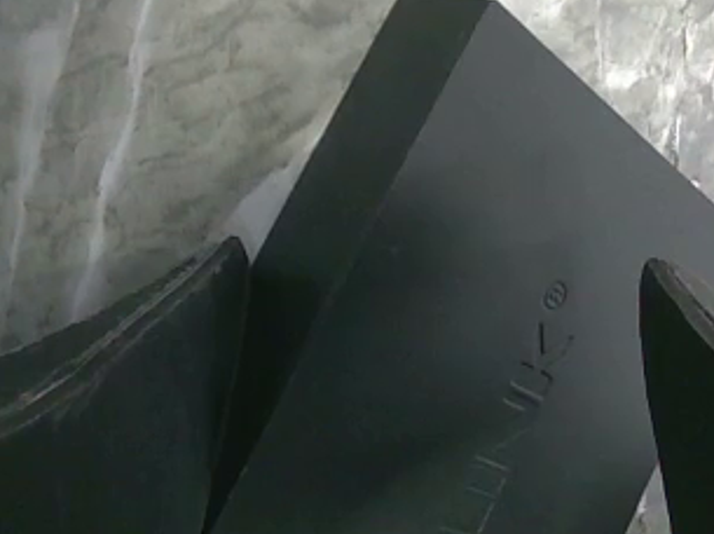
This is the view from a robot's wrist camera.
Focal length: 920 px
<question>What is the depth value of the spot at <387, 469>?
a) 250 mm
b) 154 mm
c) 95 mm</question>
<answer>b</answer>
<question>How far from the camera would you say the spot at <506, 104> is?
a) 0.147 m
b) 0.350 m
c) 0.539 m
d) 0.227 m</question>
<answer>a</answer>
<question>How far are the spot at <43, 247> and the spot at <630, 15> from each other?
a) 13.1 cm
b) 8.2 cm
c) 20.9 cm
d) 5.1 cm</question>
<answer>a</answer>
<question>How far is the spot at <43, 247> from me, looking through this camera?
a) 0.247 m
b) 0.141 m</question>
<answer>b</answer>
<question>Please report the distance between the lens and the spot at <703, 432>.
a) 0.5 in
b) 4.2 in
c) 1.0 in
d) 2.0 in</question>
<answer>b</answer>
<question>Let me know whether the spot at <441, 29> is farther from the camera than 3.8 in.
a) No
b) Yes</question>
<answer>b</answer>
